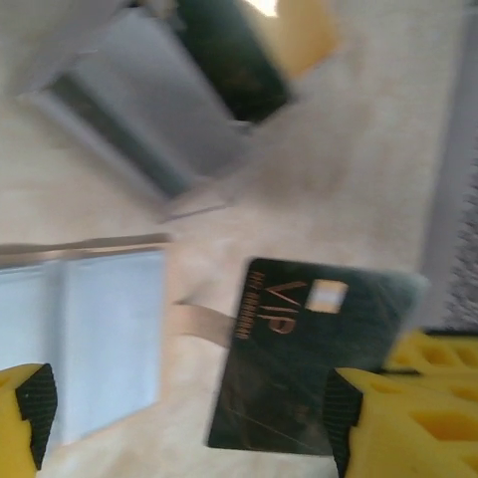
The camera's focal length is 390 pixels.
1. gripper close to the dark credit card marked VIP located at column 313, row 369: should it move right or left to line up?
right
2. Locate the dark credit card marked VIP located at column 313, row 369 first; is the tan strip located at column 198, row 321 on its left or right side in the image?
left
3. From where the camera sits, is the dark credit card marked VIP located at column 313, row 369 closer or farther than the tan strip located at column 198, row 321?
closer
